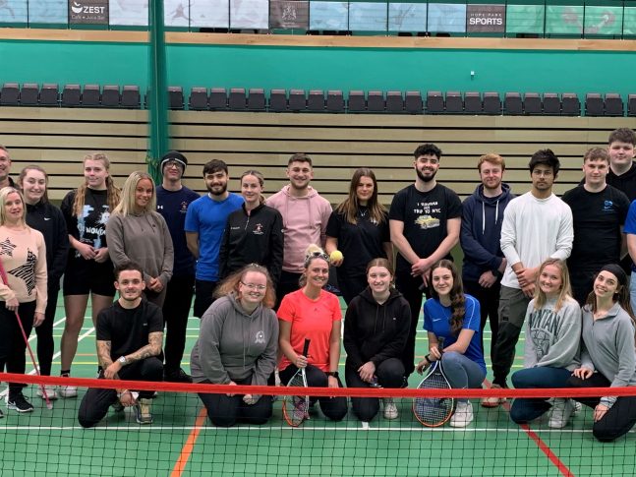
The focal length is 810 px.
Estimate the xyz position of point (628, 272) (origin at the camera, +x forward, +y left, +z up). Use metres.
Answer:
(6.20, -2.41, -0.27)

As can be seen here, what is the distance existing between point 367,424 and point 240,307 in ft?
4.04

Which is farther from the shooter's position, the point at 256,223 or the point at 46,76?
the point at 46,76

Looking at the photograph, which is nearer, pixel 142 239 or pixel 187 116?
pixel 142 239

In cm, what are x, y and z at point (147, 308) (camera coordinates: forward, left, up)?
(575, 120, -49)

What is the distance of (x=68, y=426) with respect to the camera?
5623 mm

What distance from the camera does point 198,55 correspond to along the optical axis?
64.5ft

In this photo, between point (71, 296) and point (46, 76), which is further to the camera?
point (46, 76)

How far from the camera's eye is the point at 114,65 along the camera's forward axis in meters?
19.7

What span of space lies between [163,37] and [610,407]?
537 inches

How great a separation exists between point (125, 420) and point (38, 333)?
35.9 inches

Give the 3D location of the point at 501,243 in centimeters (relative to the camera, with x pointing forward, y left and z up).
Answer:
(596, -136, -4)

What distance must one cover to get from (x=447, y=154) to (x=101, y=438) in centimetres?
1522

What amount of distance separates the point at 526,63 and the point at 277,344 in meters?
15.9

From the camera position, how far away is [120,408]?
19.4 ft

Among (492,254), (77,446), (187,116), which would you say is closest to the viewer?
(77,446)

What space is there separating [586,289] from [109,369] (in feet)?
11.3

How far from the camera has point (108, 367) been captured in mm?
5555

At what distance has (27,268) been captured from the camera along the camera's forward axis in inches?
221

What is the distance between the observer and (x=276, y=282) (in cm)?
632

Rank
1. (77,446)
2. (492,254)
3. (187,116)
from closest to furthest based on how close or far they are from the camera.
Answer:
(77,446) < (492,254) < (187,116)

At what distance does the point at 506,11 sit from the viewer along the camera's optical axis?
64.7ft

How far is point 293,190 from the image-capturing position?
643 centimetres
